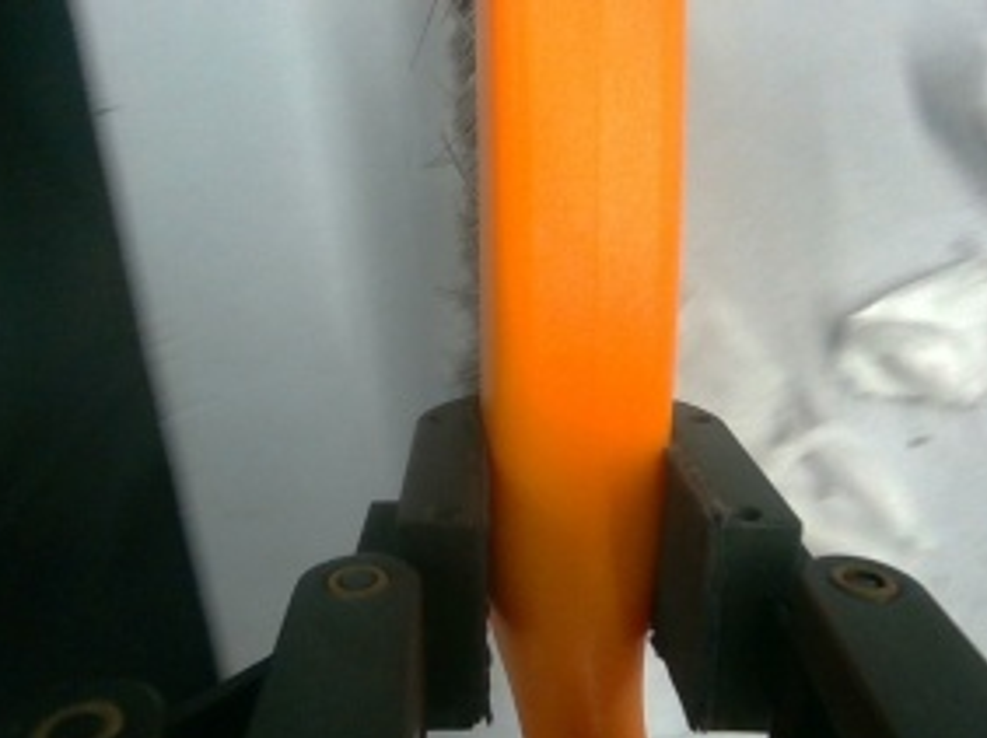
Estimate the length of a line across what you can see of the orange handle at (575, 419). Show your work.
Actual size: about 2.1 cm
Edge pixels: (488, 419), (666, 419)
Apparent size = 666 - 488 = 178 px
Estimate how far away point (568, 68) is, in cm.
8.1
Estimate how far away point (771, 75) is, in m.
0.159
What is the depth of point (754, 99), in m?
0.159
